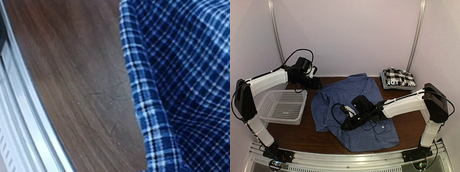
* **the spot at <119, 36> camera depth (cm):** 19.9
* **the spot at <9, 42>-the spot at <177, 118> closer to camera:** spot at <177, 118>
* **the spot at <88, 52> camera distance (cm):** 22.5
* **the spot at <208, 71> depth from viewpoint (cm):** 13.5
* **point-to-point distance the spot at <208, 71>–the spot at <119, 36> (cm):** 8.0
